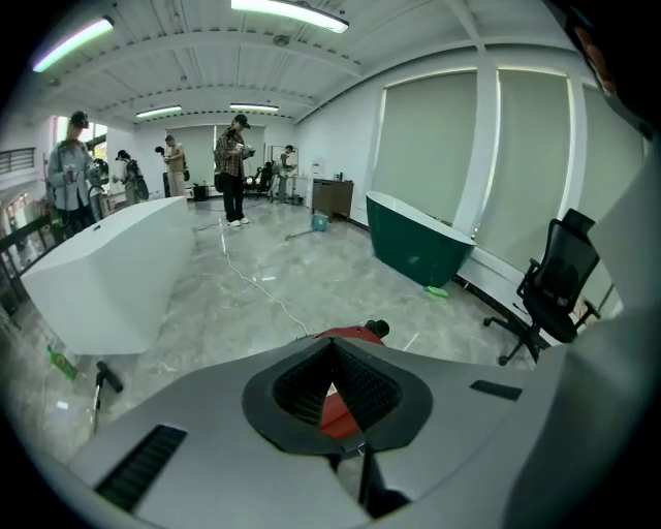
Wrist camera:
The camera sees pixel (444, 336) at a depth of 85.1 centimetres.
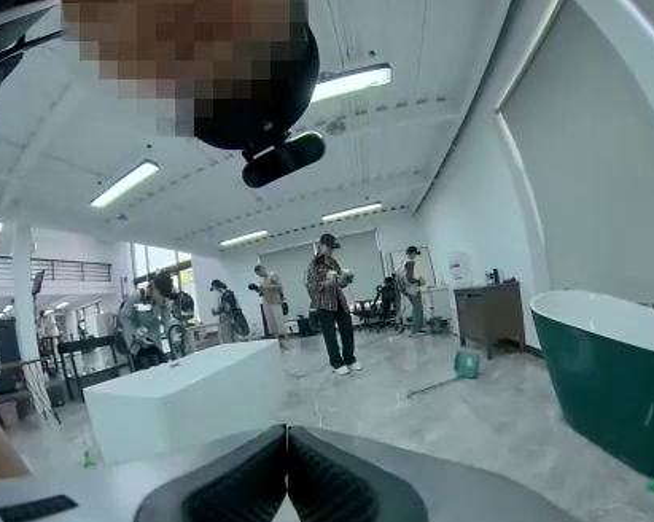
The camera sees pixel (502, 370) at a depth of 188.1 centimetres.
